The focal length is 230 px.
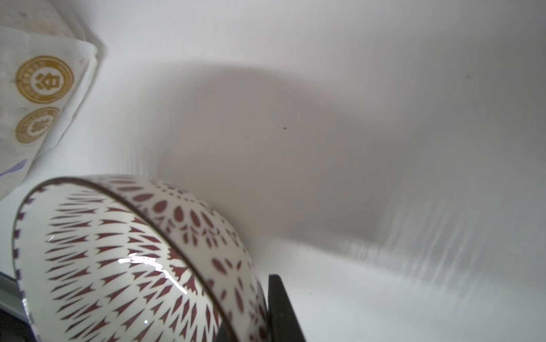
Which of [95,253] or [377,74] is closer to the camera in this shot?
[377,74]

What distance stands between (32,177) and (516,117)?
265 mm

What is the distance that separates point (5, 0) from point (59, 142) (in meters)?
0.07

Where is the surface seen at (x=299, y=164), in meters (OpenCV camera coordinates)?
(0.012, -0.003, 0.107)

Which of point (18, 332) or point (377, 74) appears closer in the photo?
point (377, 74)

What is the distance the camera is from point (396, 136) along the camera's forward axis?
0.09m

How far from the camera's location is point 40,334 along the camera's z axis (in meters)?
0.10

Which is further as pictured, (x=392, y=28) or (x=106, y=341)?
(x=106, y=341)

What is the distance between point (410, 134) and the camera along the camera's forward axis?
9.3cm

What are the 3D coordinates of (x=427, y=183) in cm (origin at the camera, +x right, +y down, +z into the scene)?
(6.3, 0.4, 9.7)

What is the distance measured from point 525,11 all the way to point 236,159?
115mm

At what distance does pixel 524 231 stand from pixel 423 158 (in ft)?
0.15

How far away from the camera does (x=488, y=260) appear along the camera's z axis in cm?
10.0

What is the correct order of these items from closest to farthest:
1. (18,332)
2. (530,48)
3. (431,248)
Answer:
(530,48), (431,248), (18,332)

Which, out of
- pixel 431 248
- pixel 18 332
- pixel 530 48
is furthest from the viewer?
pixel 18 332

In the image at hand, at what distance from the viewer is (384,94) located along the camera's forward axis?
0.09 metres

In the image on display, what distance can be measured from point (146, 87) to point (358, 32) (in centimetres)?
10.1

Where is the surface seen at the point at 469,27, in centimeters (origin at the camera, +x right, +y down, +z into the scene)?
(6.7, -4.6, 7.9)

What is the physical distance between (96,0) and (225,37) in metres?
0.07

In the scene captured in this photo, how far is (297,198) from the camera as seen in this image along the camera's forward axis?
11.3 centimetres

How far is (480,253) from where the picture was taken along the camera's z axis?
10.0 cm

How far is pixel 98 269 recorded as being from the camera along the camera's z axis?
115 mm

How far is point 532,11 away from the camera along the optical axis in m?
0.07
